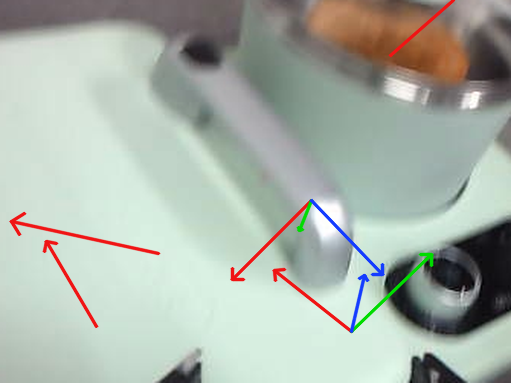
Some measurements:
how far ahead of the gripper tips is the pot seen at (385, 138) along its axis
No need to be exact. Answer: 216 mm
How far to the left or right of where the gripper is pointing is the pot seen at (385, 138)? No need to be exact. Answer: 35 mm to the right
